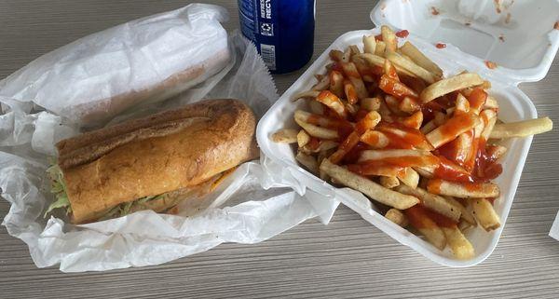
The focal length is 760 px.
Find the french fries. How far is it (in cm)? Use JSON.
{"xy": [407, 138], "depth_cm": 57.8}
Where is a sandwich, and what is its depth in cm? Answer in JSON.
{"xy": [152, 159], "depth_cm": 61.3}
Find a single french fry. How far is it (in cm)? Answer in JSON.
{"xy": [368, 186], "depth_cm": 57.1}
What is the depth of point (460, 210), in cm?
56.8
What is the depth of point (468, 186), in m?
0.566
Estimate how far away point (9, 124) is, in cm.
66.7
